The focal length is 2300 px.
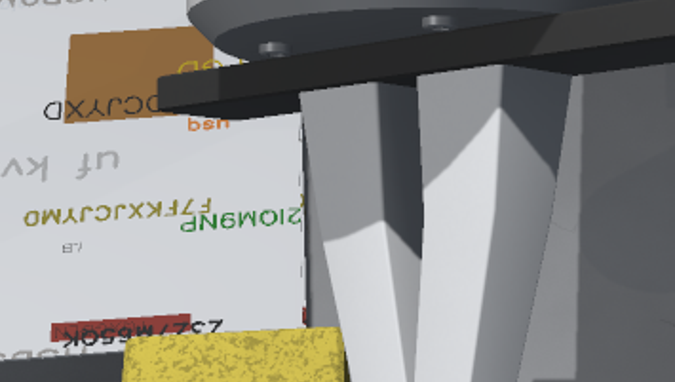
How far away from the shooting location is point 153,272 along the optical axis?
761mm

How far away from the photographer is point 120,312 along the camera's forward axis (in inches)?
29.55

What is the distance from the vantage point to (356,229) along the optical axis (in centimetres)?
34.9

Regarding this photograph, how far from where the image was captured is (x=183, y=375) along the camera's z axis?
2.340 feet

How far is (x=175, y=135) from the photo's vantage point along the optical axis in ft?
2.637

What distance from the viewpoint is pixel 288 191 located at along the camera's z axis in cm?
78.1

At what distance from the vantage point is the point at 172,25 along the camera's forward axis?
0.842 meters

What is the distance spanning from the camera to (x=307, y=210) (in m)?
0.797

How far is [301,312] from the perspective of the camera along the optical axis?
74.4cm
